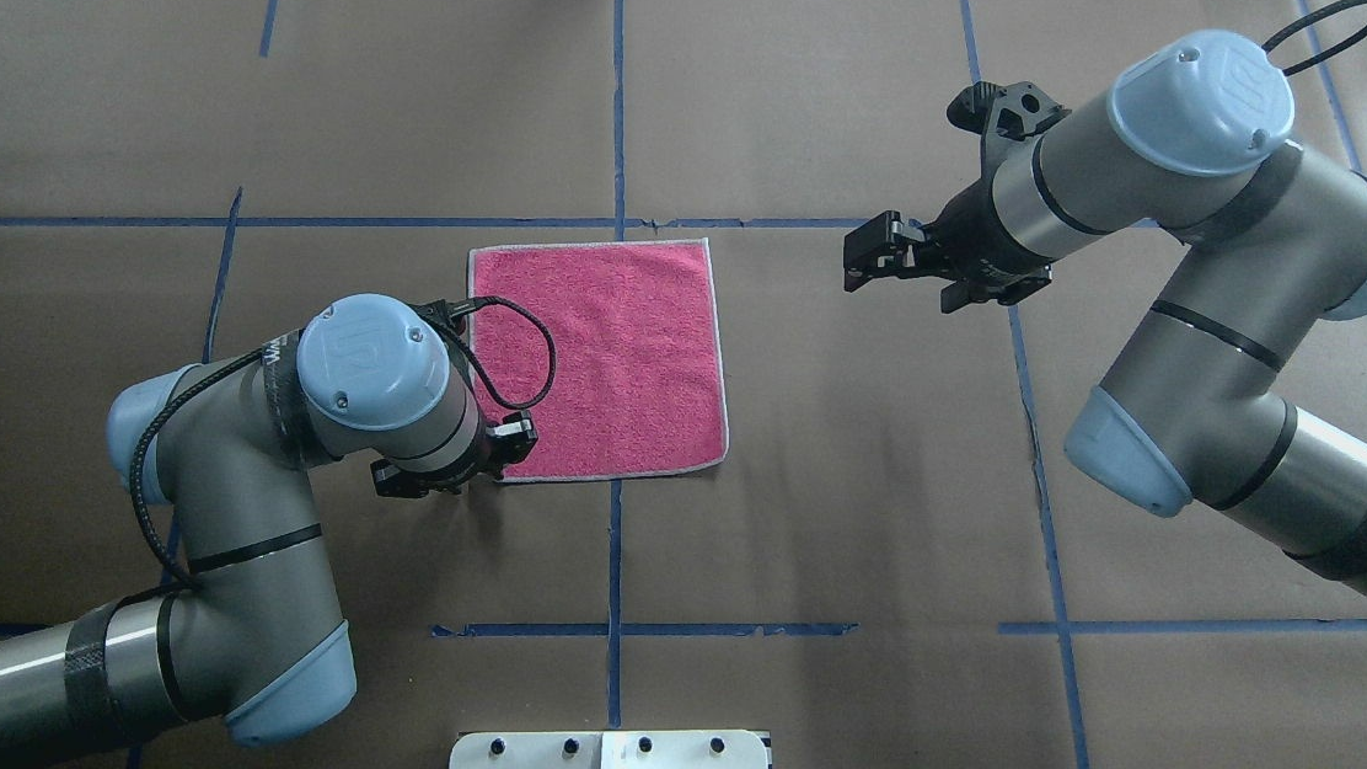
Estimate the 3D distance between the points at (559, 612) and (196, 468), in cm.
36.8
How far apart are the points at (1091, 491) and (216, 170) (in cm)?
93.3
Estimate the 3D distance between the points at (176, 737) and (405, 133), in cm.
60.7
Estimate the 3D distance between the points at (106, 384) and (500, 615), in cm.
44.4
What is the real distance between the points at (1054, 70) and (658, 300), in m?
0.53
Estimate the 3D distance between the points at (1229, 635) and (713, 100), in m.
0.71
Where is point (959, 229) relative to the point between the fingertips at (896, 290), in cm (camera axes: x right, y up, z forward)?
0.1, 3.7, -13.9
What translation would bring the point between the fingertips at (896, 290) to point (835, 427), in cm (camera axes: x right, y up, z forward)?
-3.1, -12.7, 9.2
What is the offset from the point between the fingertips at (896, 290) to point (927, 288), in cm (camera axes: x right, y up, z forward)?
7.5, 0.8, 14.6
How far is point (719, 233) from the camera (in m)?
0.89
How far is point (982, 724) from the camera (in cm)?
73.3
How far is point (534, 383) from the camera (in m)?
0.83
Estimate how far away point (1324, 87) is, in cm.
96.9
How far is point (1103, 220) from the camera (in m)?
0.51
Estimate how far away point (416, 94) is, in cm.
94.6
